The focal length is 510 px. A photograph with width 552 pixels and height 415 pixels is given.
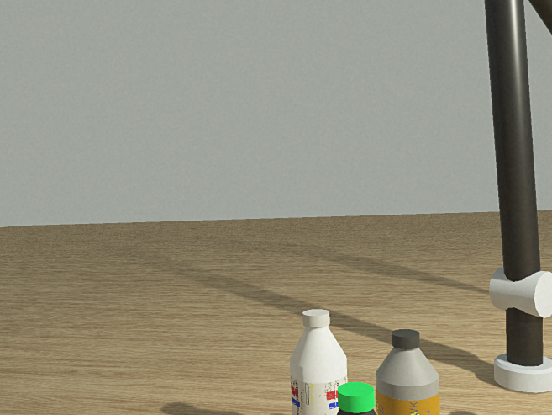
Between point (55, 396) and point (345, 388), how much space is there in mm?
581

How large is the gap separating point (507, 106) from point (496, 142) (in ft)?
0.176

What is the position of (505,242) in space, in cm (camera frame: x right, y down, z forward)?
(33.6, 5.1, 73.4)

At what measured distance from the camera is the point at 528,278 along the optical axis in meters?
0.717

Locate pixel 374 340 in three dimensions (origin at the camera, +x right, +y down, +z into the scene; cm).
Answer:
(19.6, 26.4, 100.0)

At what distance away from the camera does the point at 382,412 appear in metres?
0.532

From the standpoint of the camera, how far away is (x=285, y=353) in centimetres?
94.9

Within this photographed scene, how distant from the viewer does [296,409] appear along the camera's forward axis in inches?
21.88

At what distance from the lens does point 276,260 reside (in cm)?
217.0

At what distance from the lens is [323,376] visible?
539 millimetres

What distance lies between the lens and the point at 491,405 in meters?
0.686

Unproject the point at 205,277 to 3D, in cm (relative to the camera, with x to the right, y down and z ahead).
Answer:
(-25.4, 25.2, 183.6)

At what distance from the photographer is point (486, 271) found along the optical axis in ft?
5.502

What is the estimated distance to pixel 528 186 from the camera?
0.708m

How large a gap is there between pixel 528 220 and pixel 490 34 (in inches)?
10.48
